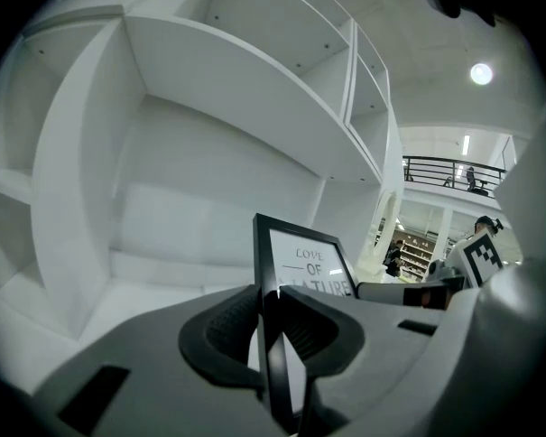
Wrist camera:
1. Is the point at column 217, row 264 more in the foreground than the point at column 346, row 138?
no
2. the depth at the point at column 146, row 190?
~278 millimeters
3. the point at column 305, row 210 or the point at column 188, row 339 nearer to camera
the point at column 188, row 339
